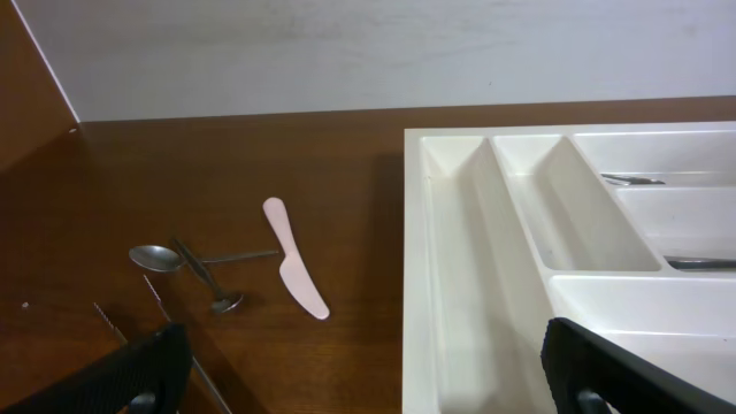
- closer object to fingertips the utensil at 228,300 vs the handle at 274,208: The utensil.
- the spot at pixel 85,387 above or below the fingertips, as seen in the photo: Below.
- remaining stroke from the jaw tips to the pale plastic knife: 7.6 in.
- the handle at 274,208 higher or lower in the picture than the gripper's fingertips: Higher.
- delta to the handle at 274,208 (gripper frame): Left: 4.1 in; down: 4.2 in; forward: 11.4 in.
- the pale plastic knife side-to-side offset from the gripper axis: Left: 2.5 in.
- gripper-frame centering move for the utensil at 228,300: Left: 4.6 in; down: 5.1 in.
